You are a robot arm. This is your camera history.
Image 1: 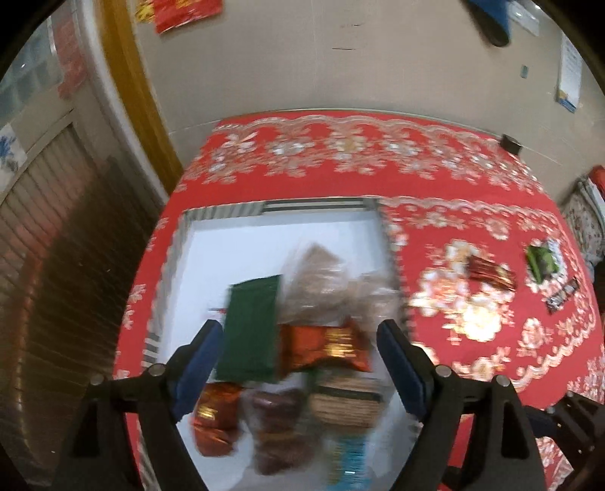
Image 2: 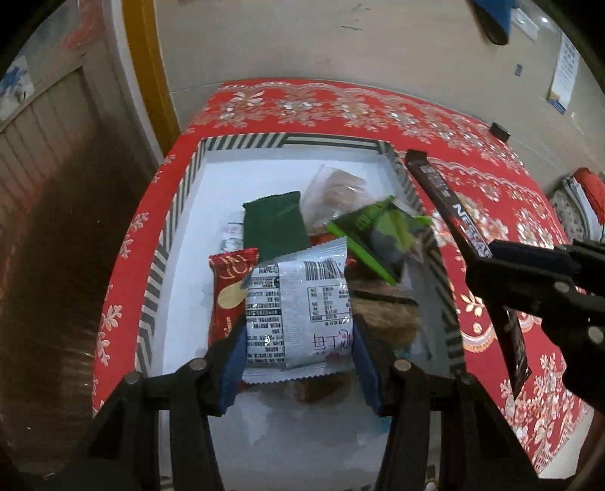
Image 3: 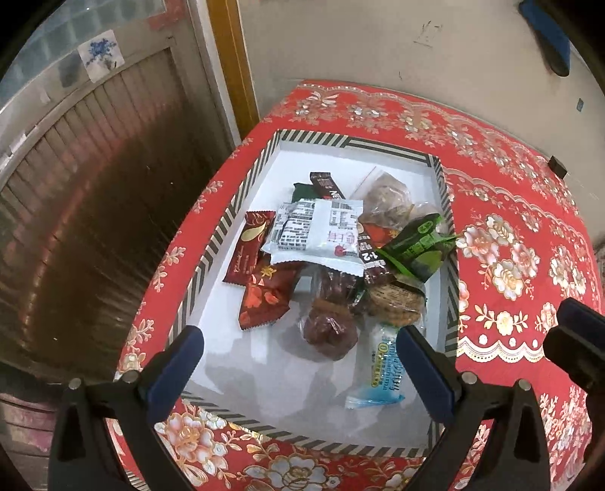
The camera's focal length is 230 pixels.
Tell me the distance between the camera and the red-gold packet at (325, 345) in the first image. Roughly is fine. Around 166 millimeters.
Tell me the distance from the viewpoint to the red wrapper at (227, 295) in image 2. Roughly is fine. That's 142 millimeters.
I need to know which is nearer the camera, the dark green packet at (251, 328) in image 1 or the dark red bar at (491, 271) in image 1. The dark green packet, it seems.
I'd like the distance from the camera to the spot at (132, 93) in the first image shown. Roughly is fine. Somewhere near 322 millimeters.
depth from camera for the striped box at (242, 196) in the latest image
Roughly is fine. Maybe 238 millimeters.
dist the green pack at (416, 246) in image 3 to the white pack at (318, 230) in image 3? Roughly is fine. It comes to 77 millimeters.
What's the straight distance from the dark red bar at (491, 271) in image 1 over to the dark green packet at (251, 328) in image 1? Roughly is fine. Approximately 275 millimeters.
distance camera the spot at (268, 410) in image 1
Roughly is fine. It's about 133 millimeters away.
